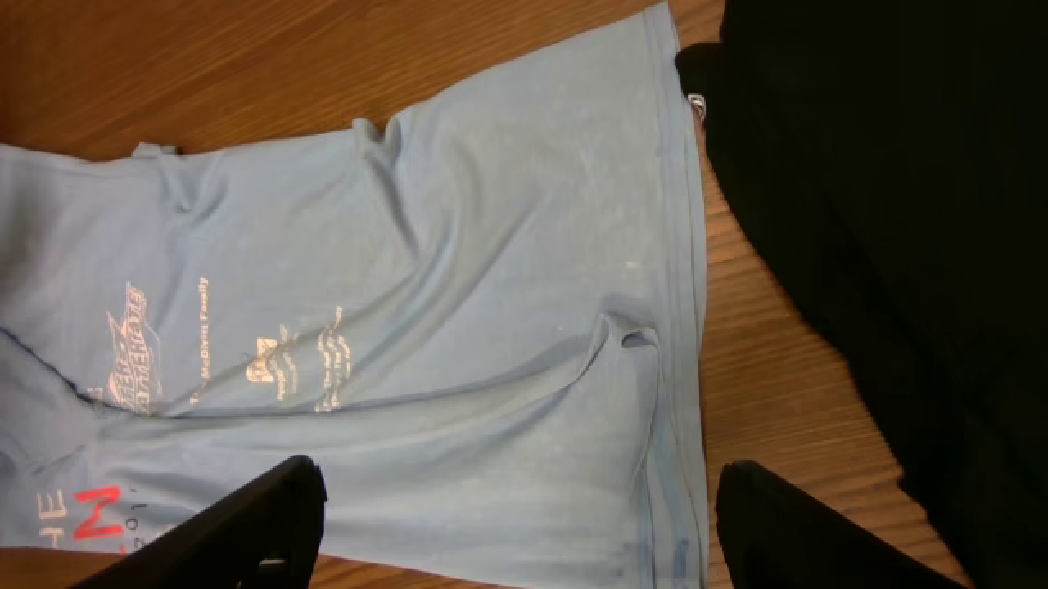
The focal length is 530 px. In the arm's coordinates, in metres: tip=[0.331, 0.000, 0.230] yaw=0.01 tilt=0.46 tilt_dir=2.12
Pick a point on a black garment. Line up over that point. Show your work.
Black garment: pixel (878, 113)
Going straight down, the gripper lands at: (618, 336)
Error right in the picture: about 0.134 m
Error up in the picture: about 0.124 m
Picture right, in the arm's axes = (cos(yaw), sin(yaw)) = (cos(0.01), sin(0.01)) = (1.000, 0.010)
Picture up, in the arm's axes = (-sin(yaw), cos(yaw)) = (-0.010, 1.000)
Move = error right * picture right + error up * picture up = 0.134 * (1.000, 0.010) + 0.124 * (-0.010, 1.000) = (0.133, 0.125) m
Target = tip + move = (0.331, 0.000) + (0.133, 0.125) = (0.464, 0.125) m
Length of the move = sqrt(0.133^2 + 0.125^2) = 0.183 m
Already lined up (within 0.02 m)? 0.183 >= 0.02, so no
